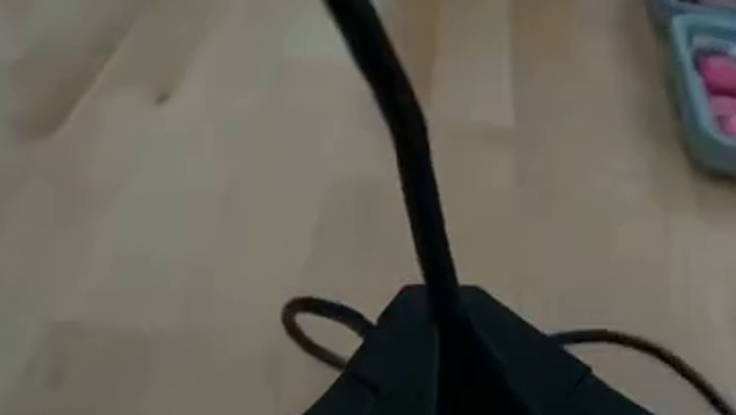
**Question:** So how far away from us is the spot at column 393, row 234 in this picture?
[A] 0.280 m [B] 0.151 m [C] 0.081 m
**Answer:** A

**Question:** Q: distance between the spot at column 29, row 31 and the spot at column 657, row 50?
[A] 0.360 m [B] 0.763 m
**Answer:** A

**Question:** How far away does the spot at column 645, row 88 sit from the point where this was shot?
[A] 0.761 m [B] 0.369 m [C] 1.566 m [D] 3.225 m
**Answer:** B

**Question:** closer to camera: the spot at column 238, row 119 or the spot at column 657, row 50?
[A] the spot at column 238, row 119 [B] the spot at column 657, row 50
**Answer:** A

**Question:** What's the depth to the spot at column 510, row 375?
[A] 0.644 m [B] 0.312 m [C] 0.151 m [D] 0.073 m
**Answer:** D

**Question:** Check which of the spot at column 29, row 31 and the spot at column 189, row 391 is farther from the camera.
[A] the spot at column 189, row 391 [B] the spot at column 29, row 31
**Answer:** B

